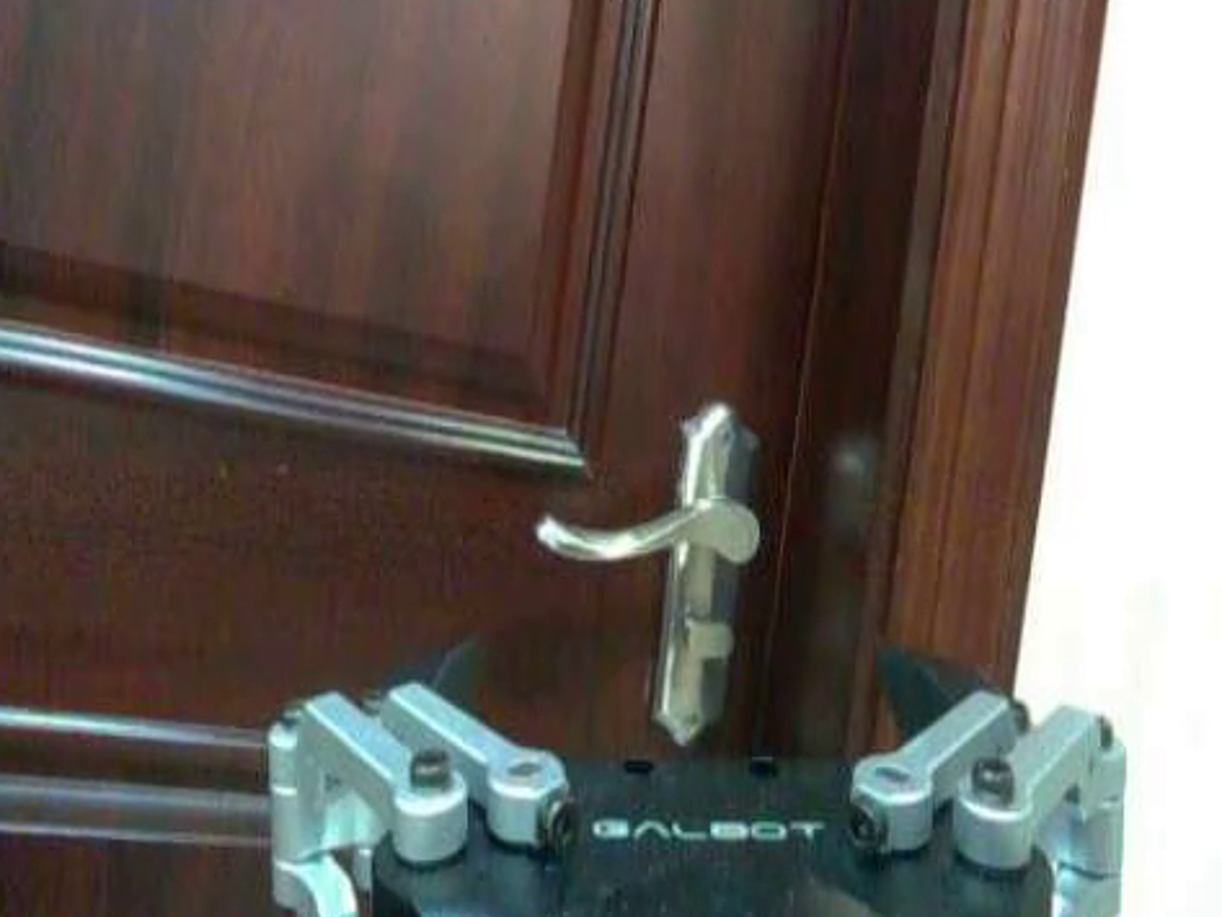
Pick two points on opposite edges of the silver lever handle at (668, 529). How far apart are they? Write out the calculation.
True size ≈ 12.4 cm
Edges: (538, 529), (758, 529)
Apparent size = 758 − 538 = 220 px
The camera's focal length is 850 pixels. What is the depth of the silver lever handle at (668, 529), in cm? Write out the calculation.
Depth = focal length × true size ÷ apparent size = 850 × 12.4 ÷ 220 = 47.9 cm
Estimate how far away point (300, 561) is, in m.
0.445
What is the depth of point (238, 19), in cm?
43.1
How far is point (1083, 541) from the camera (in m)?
0.449
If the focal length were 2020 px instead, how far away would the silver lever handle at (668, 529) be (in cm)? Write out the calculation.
Depth = focal length × true size ÷ apparent size = 2020 × 12.4 ÷ 220 = 113.9 cm
